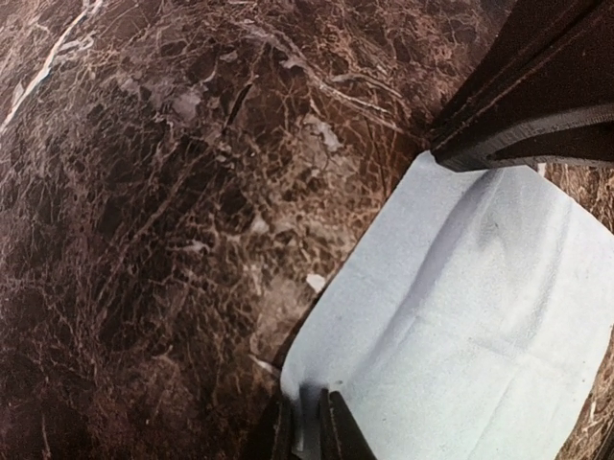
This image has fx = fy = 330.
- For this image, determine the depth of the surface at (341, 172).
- 4.1 inches
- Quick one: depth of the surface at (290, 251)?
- 4.0 inches
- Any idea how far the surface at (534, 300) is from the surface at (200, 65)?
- 6.0 inches
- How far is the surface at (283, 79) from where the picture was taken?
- 4.3 inches
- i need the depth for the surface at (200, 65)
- 4.3 inches
